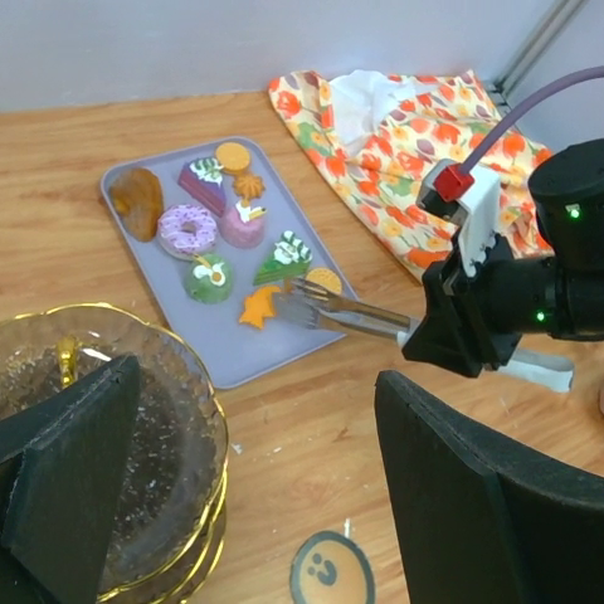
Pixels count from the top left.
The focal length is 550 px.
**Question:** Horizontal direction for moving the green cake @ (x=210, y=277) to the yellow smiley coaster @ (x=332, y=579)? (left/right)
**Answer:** right

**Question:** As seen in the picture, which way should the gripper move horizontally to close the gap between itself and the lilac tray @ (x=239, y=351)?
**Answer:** left

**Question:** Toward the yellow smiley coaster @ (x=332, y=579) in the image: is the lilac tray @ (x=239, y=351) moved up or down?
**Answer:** down

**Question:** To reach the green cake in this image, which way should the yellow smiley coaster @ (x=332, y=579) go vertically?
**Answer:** up

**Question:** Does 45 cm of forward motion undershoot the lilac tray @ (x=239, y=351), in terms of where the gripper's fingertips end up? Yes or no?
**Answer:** no

